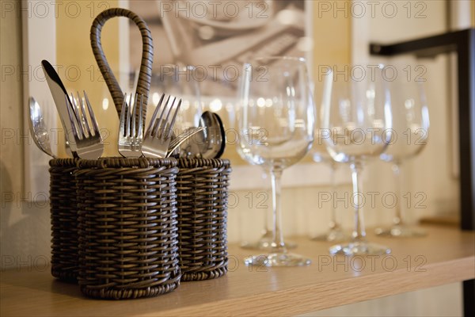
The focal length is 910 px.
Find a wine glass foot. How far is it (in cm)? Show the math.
Pixel: (278, 260)
Endpoints: (244, 260), (310, 260)
Size in pixels = 310 - 244 = 66 px
True size ≈ 7.1 cm
Depth = focal length * true size / size in pixels = 910 * 7.1 / 66 = 97.9 cm
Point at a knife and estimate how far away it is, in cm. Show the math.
Pixel: (60, 102)
Endpoints: (47, 60), (75, 155)
Size in pixels = sqrt((75 - 47)^2 + (155 - 60)^2) = 99 px
True size ≈ 8.9 cm
Depth = focal length * true size / size in pixels = 910 * 8.9 / 99 = 81.8 cm
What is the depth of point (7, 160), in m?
0.977
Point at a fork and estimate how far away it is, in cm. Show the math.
Pixel: (84, 129)
Endpoints: (71, 93), (93, 158)
Size in pixels = sqrt((93 - 71)^2 + (158 - 93)^2) = 69 px
True size ≈ 6.3 cm
Depth = focal length * true size / size in pixels = 910 * 6.3 / 69 = 83.1 cm
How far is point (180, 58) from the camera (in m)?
1.123
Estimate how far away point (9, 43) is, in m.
0.980
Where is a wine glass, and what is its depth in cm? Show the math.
Pixel: (275, 134)
Endpoints: (274, 58), (277, 265)
Size in pixels = sqrt((277 - 274)^2 + (265 - 58)^2) = 207 px
True size ≈ 22.2 cm
Depth = focal length * true size / size in pixels = 910 * 22.2 / 207 = 97.6 cm
